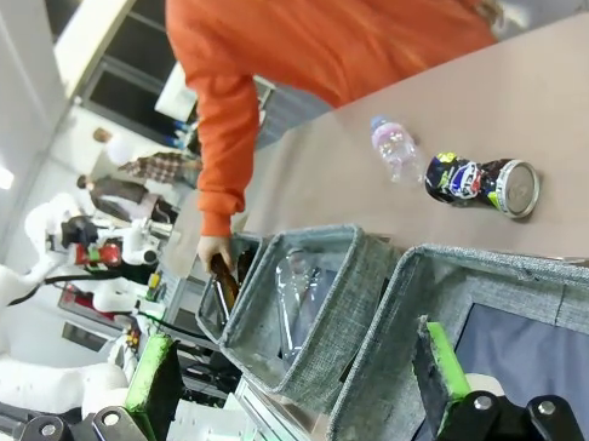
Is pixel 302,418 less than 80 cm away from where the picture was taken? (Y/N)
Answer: Y
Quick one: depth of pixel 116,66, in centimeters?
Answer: 476.0 cm
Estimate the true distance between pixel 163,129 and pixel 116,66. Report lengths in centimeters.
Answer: 96.7 cm
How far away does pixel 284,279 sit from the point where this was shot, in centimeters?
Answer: 75.0 cm
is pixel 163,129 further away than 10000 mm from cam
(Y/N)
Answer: N
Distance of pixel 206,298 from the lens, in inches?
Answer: 41.9 in
